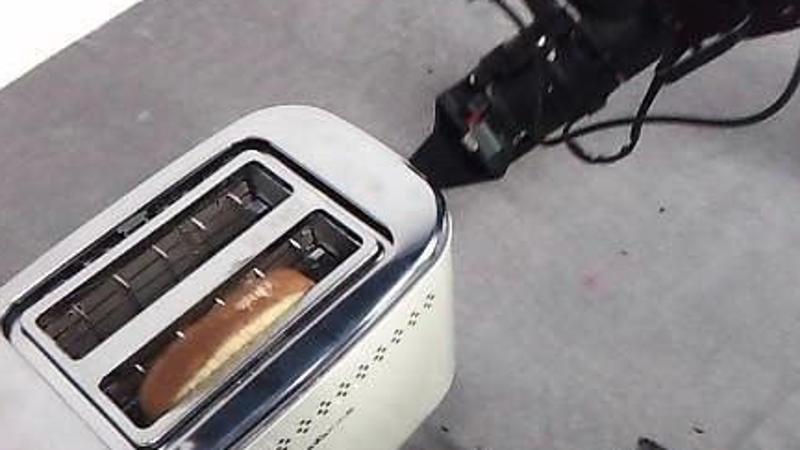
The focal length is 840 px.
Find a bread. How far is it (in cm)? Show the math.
Position in the image: (260, 300)
Opposite edges: (142, 401), (294, 271)
Apparent span = √((294 − 142)² + (401 − 271)²) = 200 px
Actual span ≈ 9.5 cm
Distance = focal length × actual span / apparent span = 840 × 9.5 / 200 = 39.9 cm
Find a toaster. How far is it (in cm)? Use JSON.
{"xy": [291, 421], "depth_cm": 39.2}
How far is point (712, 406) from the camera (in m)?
0.557
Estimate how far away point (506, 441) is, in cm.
55.2
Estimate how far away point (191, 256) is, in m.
0.459
